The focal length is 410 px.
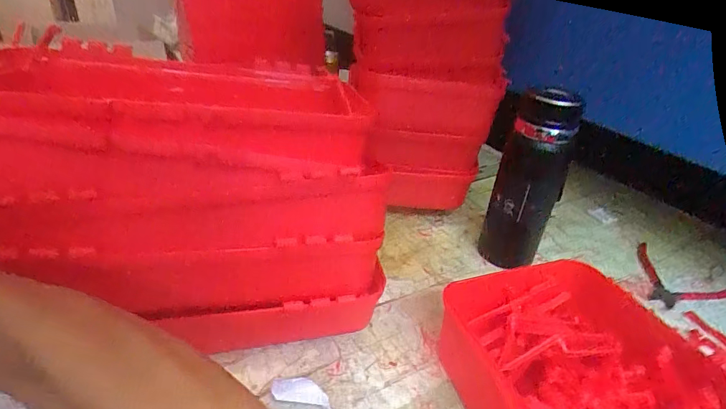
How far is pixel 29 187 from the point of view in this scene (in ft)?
0.975

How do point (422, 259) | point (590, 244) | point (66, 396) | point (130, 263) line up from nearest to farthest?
point (66, 396), point (130, 263), point (422, 259), point (590, 244)

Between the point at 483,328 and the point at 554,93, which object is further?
the point at 554,93

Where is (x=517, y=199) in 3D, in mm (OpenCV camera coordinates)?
(200, -7, 525)

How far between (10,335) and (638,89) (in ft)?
2.729

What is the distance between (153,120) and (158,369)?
180 millimetres

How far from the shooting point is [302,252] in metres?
0.364

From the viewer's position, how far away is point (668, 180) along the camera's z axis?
76.3 cm

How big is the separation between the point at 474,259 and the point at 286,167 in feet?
1.150

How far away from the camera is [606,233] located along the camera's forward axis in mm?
670

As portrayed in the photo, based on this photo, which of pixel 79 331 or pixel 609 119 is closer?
pixel 79 331

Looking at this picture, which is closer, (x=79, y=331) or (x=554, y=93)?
(x=79, y=331)

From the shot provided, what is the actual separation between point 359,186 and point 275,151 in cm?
7.7

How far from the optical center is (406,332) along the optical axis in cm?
46.1

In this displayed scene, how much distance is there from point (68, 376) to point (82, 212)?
13.8 centimetres

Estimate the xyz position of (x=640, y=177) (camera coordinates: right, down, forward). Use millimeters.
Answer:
(527, -51, 768)

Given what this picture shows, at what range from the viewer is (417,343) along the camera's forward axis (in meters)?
0.447

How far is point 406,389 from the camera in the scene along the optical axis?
40.0 cm

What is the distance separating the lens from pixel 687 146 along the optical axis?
73.1 centimetres

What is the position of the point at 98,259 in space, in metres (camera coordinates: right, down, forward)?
(-0.204, 0.042, 0.312)

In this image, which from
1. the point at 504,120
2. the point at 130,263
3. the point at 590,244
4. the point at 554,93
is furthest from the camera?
the point at 504,120

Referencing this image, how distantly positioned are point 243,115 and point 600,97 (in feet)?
2.000

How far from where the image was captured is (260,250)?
355mm
